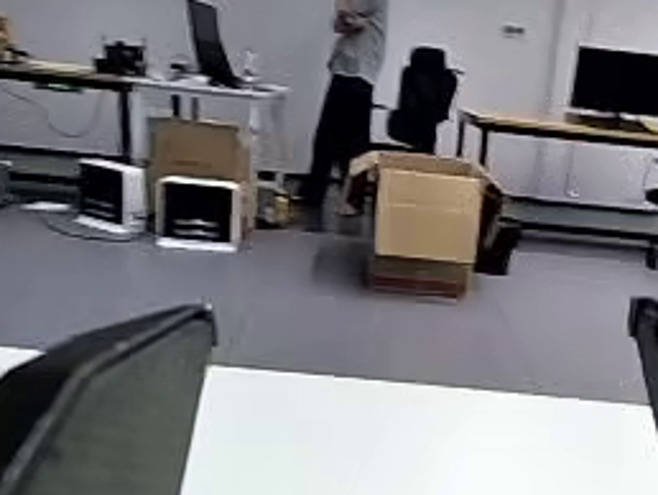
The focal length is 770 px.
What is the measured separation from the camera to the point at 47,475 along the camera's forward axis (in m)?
0.068

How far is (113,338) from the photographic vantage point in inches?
3.43

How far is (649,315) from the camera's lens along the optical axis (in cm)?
9.1

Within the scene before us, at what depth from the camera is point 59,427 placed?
0.232 feet

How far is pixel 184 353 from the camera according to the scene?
0.098 metres
